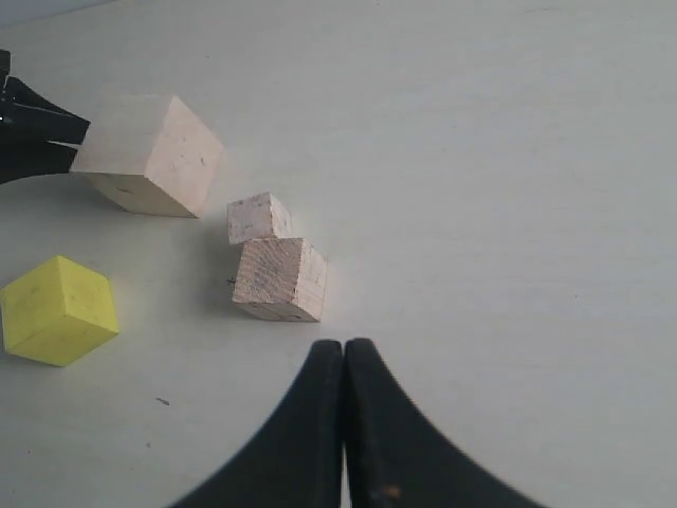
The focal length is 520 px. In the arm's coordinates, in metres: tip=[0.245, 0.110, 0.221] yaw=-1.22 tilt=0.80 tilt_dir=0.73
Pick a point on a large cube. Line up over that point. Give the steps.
Large cube: at (57, 309)
Spot straight below the gripper: (464, 419)
Gap right in the image ≈ -0.296 m
Gap up in the image ≈ 0.078 m
Image right, in the arm's axes = (cos(yaw), sin(yaw)) = (cos(-1.22), sin(-1.22)) = (0.344, -0.939)
Image up, in the arm's axes = (-sin(yaw), cos(yaw)) = (0.939, 0.344)
Move = gap right * image right + gap up * image up = -0.296 * (0.344, -0.939) + 0.078 * (0.939, 0.344) = (-0.029, 0.305) m
Goal = tip + move = (0.245, 0.110) + (-0.029, 0.305) = (0.216, 0.415) m
Length of the move = sqrt((-0.029)^2 + 0.305^2) = 0.306 m
Lined up to begin with (within 0.02 m)? 0.306 >= 0.02, so no
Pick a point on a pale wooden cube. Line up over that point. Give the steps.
Pale wooden cube: at (149, 153)
Spot straight below the gripper: (464, 419)
Gap right in the image ≈ -0.219 m
Gap up in the image ≈ 0.191 m
Image right, in the arm's axes = (cos(yaw), sin(yaw)) = (cos(-1.22), sin(-1.22)) = (0.344, -0.939)
Image up, in the arm's axes = (-sin(yaw), cos(yaw)) = (0.939, 0.344)
Move = gap right * image right + gap up * image up = -0.219 * (0.344, -0.939) + 0.191 * (0.939, 0.344) = (0.104, 0.271) m
Goal = tip + move = (0.245, 0.110) + (0.104, 0.271) = (0.349, 0.381) m
Length of the move = sqrt(0.104^2 + 0.271^2) = 0.290 m
Lined up to begin with (within 0.02 m)? 0.290 >= 0.02, so no
